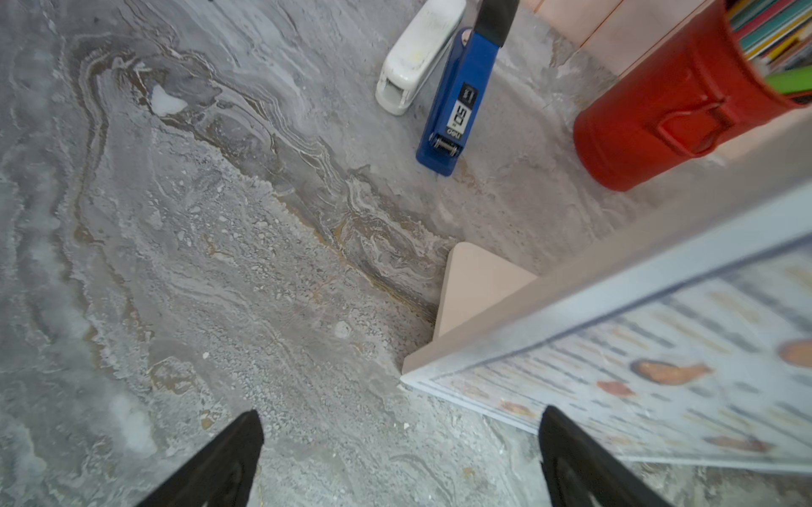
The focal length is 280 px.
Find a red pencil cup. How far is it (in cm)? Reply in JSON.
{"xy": [667, 114], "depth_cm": 21.0}
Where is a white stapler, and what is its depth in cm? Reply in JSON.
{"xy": [417, 56], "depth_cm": 20.1}
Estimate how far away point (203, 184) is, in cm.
17.9
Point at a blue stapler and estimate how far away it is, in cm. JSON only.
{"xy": [458, 104], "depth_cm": 20.1}
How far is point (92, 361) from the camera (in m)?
0.146
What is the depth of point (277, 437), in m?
0.161
